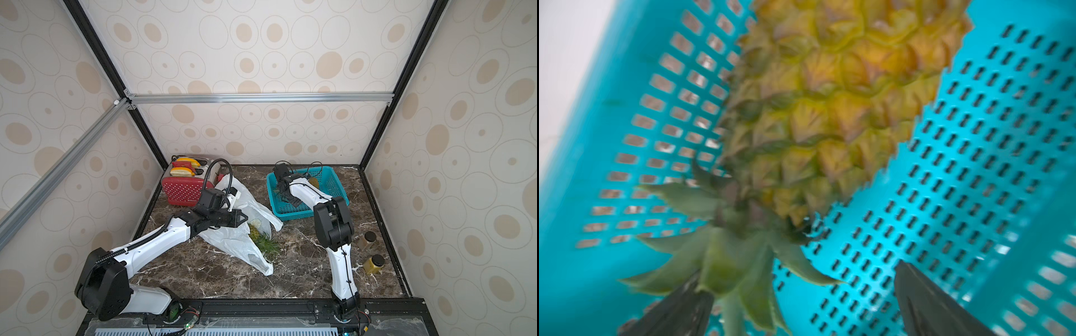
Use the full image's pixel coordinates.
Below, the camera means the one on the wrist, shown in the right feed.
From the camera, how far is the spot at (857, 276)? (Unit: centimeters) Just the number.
15.2
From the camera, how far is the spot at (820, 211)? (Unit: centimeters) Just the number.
9.0
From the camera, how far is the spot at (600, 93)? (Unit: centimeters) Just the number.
8.6
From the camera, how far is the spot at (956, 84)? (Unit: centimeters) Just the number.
13.7
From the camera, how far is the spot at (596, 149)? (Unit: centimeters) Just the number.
9.7
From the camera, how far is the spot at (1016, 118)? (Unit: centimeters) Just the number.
12.7
